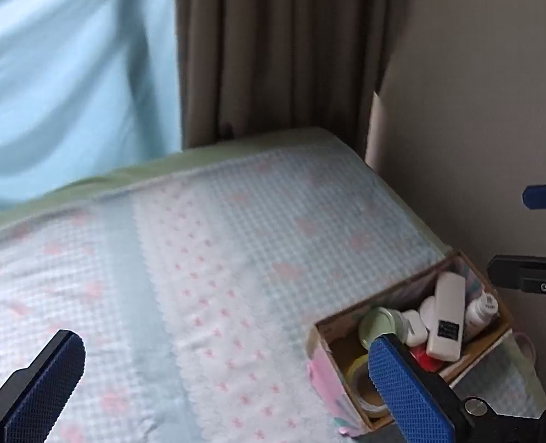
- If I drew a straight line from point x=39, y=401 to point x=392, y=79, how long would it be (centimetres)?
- 102.1 cm or so.
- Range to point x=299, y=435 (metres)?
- Point x=299, y=435 sits about 0.419 m away.
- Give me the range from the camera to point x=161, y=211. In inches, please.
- 27.3 in or so.
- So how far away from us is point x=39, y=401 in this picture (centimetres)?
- Depth: 6.6 cm.
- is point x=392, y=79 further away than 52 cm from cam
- yep
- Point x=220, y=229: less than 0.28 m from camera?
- nope
